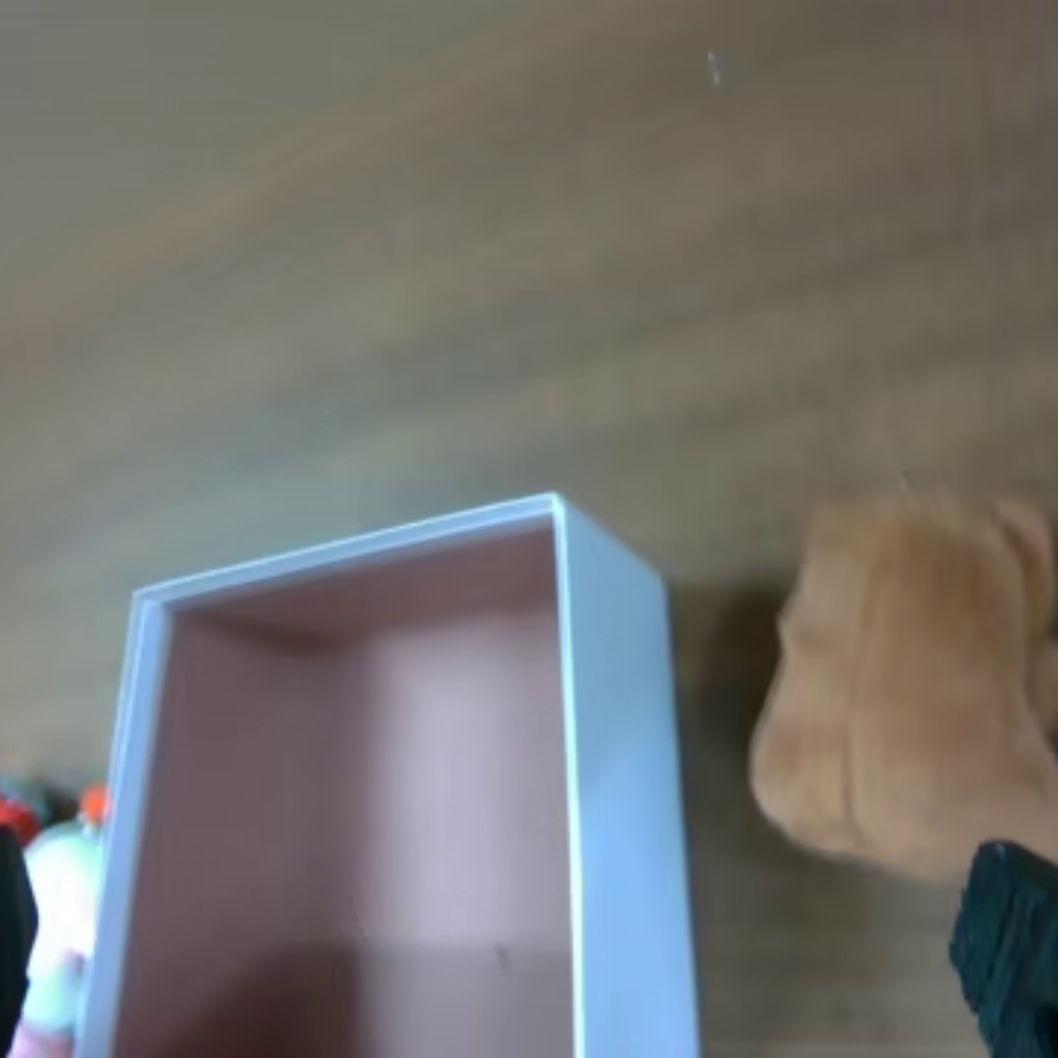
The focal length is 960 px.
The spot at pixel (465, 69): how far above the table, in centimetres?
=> 0.0
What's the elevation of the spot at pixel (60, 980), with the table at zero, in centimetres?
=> 2.5
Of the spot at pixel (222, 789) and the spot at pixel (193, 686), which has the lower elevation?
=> spot at pixel (222, 789)
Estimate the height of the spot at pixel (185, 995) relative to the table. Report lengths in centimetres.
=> 5.2
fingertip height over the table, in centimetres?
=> 24.7
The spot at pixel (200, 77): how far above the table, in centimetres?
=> 6.4
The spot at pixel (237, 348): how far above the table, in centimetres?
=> 0.0
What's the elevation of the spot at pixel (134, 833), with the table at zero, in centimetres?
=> 8.4
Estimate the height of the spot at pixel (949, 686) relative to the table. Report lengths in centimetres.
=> 8.0
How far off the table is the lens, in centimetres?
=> 33.5
